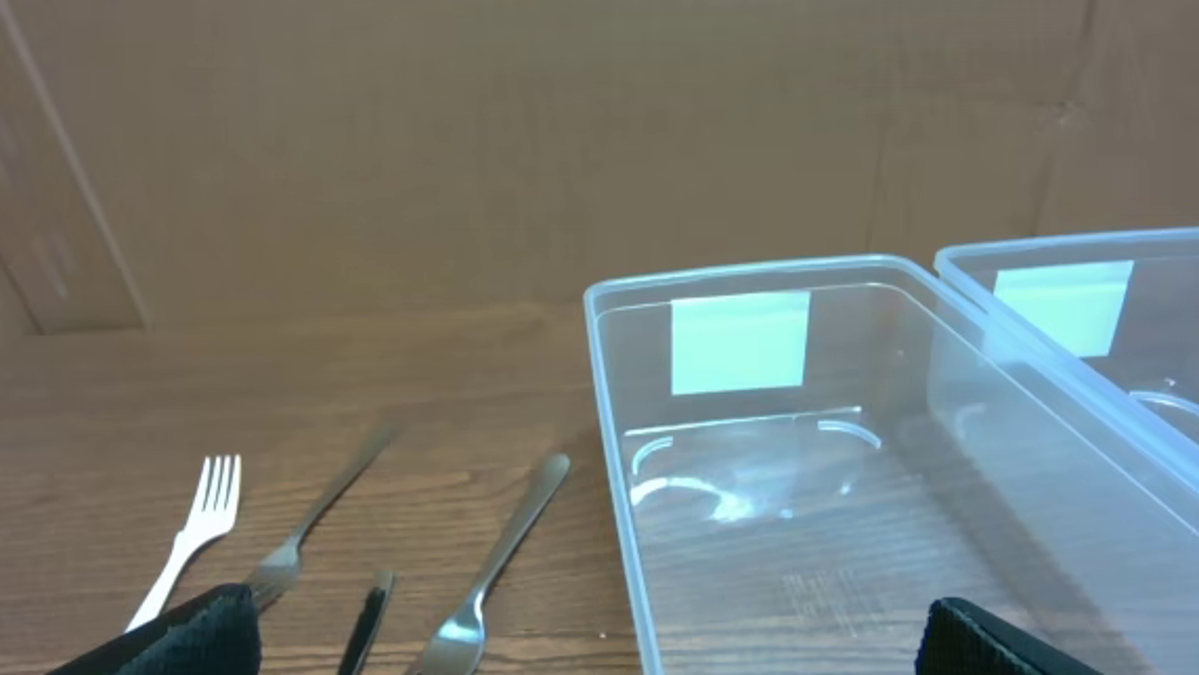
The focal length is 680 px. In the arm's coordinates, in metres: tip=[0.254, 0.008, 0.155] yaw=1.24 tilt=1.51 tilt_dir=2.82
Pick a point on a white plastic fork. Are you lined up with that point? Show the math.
White plastic fork: at (210, 520)
Spot straight below the gripper: below the image
Offset right in the image ≈ -0.227 m
Offset up in the image ≈ 0.223 m
Image right, in the arm's axes = (cos(yaw), sin(yaw)) = (cos(1.24), sin(1.24)) = (0.325, 0.946)
Image up, in the arm's axes = (-sin(yaw), cos(yaw)) = (-0.946, 0.325)
Move = offset right * image right + offset up * image up = -0.227 * (0.325, 0.946) + 0.223 * (-0.946, 0.325) = (-0.285, -0.142) m
Target = tip + move = (0.254, 0.008) + (-0.285, -0.142) = (-0.031, -0.134) m
Length of the move = sqrt((-0.285)^2 + (-0.142)^2) = 0.318 m
Lined up (within 0.02 m)? 0.318 >= 0.02, so no
